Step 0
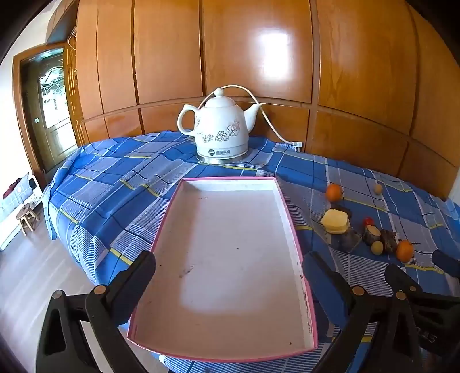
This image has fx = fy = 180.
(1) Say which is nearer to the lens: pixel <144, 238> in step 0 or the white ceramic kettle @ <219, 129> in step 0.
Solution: Pixel <144, 238> in step 0 is the nearer one.
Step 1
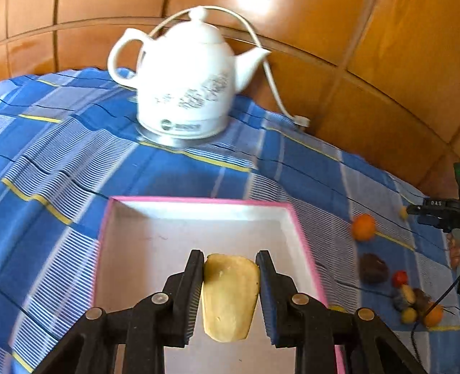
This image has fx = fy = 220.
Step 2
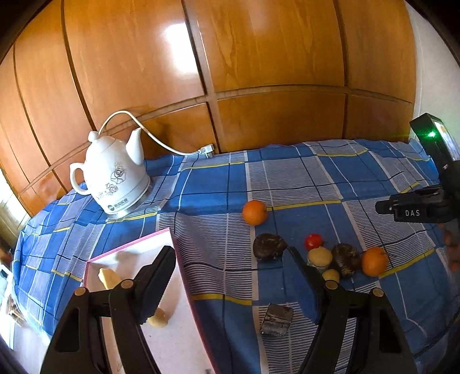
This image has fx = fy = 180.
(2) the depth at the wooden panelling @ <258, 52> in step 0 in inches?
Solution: Around 15.9 inches.
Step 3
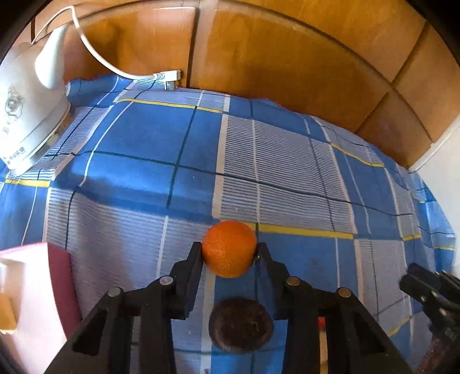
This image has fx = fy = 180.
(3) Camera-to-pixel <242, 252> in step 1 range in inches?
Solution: 8.3 inches from the camera.
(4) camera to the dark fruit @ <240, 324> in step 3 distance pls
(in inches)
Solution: Somewhere near 3.7 inches.
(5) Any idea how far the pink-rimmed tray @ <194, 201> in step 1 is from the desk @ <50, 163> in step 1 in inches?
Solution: Around 8.6 inches.
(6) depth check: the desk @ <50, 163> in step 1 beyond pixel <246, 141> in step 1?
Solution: no
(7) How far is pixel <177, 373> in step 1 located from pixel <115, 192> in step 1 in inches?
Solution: It's about 7.7 inches.
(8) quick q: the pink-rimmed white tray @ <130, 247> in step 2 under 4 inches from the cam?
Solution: no
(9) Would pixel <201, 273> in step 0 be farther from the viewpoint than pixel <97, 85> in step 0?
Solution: no
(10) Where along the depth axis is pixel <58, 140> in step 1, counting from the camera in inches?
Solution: Somewhere near 9.8 inches.
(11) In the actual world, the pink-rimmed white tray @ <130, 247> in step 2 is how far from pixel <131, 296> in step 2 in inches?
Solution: Straight line: 8.8 inches.
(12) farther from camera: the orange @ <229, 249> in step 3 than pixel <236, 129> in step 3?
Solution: no
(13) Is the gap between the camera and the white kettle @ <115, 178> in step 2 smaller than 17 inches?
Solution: yes
